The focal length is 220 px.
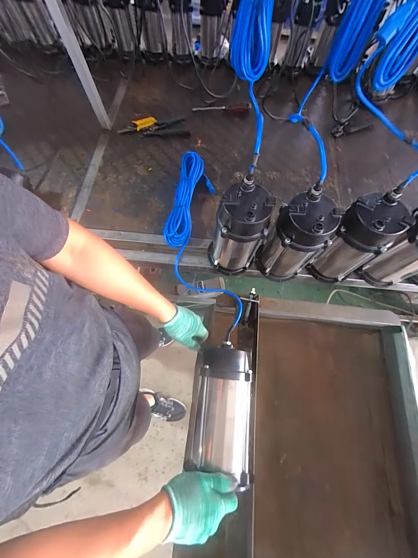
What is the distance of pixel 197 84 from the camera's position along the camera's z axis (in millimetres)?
924

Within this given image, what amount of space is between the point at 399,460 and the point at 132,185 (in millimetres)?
1143

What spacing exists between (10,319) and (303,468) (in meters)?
0.808

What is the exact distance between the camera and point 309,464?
2.117 ft

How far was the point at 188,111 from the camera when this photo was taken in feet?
3.084

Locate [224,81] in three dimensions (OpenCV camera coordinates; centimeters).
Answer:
(6.9, -86.2, 97.5)

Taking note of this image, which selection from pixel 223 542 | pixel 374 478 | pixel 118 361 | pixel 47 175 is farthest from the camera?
pixel 47 175

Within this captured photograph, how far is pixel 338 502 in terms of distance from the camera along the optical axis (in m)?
0.574

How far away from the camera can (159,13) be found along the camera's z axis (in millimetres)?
831

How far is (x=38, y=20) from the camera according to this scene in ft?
2.931

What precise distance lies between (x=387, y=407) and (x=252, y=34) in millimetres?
984

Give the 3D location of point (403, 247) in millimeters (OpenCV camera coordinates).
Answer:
(493, -79, 564)

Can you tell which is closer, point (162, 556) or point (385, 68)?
point (385, 68)

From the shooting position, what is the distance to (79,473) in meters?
0.423

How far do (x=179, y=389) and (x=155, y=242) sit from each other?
36.02 inches

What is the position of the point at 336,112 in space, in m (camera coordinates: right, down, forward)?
(0.540, -0.708, 0.947)

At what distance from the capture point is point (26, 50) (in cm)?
98.9

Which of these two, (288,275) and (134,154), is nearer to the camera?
(288,275)

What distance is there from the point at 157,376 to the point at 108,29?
1.649 meters

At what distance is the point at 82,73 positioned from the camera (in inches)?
26.71

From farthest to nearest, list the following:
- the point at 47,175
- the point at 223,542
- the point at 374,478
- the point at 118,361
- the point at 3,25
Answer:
the point at 3,25
the point at 47,175
the point at 374,478
the point at 223,542
the point at 118,361

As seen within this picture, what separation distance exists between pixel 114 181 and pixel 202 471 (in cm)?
85.1
